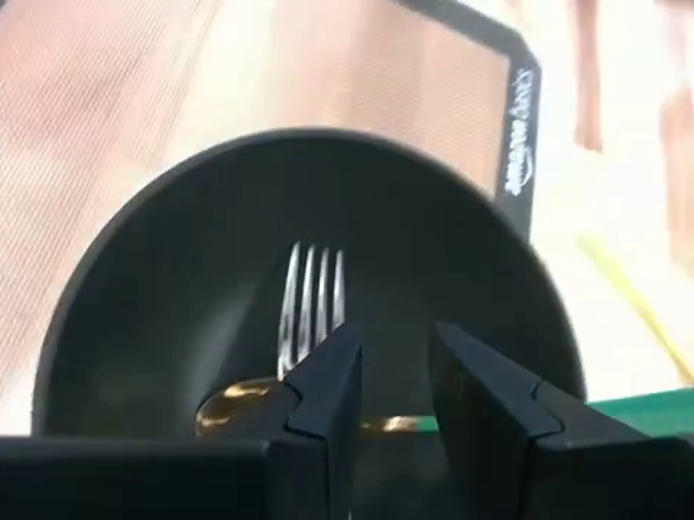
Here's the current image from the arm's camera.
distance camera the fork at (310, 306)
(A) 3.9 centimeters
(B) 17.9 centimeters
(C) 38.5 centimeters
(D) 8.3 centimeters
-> (B) 17.9 centimeters
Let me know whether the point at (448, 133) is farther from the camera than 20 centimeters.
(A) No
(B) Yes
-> (B) Yes
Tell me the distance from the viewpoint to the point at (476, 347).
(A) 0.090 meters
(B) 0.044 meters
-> (A) 0.090 meters
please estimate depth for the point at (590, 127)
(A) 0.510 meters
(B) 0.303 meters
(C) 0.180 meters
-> (B) 0.303 meters
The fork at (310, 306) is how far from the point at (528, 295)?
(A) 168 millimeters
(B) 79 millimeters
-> (B) 79 millimeters
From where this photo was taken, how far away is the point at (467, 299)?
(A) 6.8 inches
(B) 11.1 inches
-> (A) 6.8 inches
